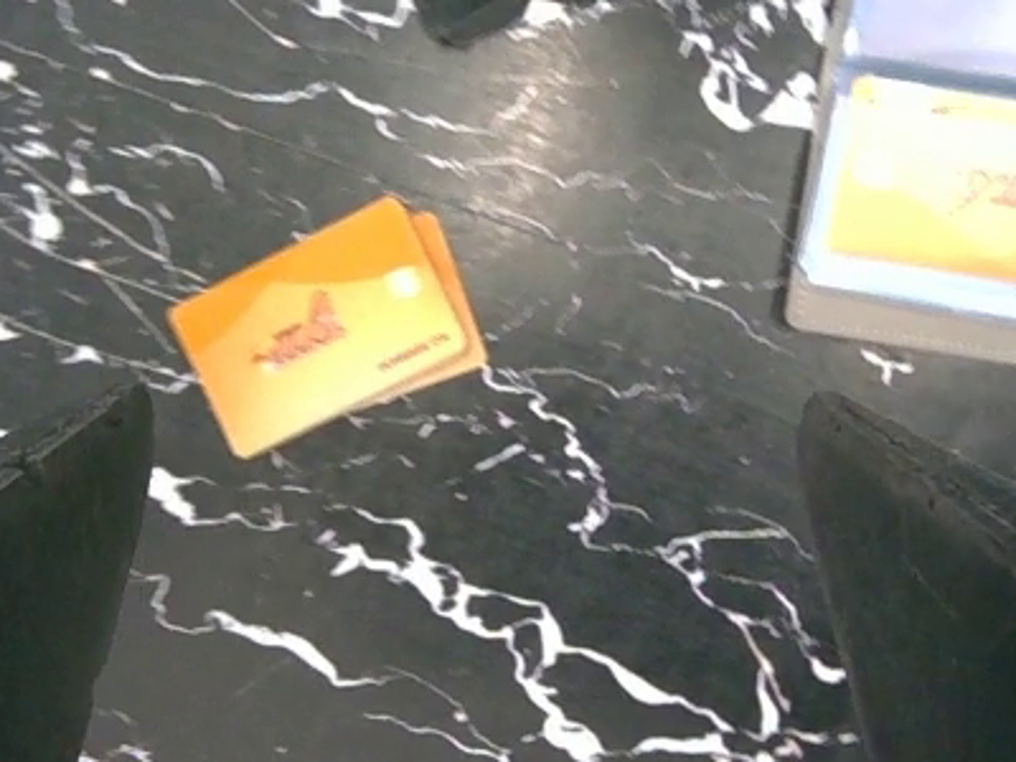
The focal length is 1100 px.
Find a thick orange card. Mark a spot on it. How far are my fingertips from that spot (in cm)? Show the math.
Where the fingertips would meet: at (467, 413), depth ≈ 14.9 cm
Thick orange card: at (986, 181), depth ≈ 33.2 cm
Ahead = object depth - fingertip depth = 33.2 - 14.9 = 18.3 cm
Right of the fingertips ≈ 15.4 cm
Down from the fingertips ≈ -4.8 cm
Distance = √(ahead² + right² + down²) = √(18.3² + 15.4² + (-4.8)²) = 24.4 cm
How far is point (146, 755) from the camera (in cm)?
38.3
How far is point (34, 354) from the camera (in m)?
0.383
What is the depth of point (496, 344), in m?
0.364
